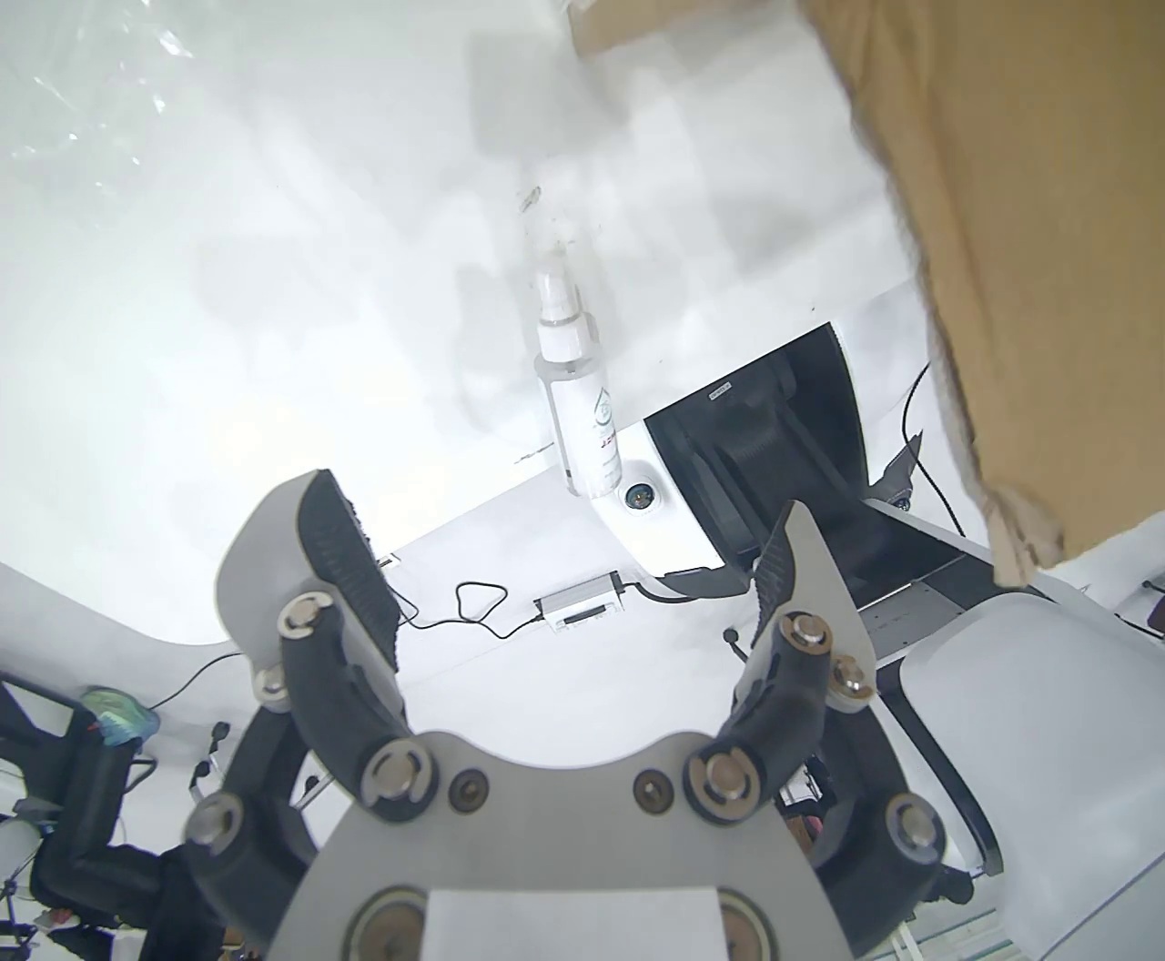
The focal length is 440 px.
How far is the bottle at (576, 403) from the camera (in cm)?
25.3
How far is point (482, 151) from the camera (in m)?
0.189
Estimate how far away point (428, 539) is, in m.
1.167
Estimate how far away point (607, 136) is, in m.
0.194
